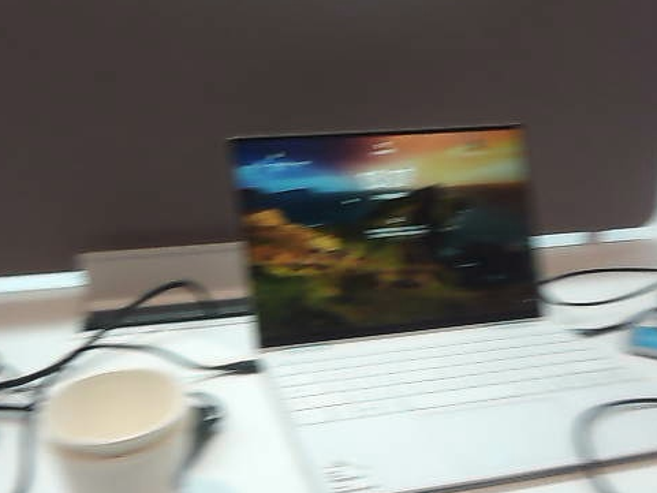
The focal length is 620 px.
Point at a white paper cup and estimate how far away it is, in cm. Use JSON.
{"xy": [112, 422], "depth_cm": 33.9}
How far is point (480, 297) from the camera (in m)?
0.607
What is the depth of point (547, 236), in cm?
90.3
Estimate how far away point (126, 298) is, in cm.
70.7
